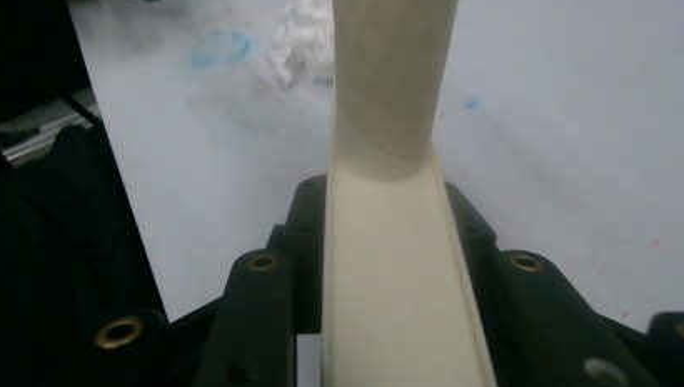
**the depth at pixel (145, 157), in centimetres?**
25.1

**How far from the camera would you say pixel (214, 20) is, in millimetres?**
331

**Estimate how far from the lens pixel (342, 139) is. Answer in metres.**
0.095

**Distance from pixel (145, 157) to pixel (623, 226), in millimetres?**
296

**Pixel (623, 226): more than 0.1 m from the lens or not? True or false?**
true

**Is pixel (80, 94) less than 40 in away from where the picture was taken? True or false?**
false

